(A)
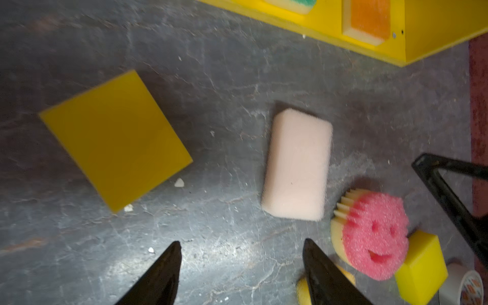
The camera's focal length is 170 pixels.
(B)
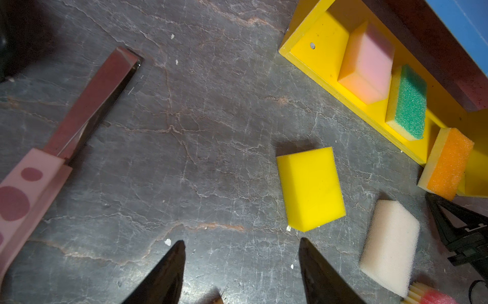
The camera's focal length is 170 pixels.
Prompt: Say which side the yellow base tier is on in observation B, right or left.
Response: Right.

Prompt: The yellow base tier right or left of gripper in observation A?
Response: Right.

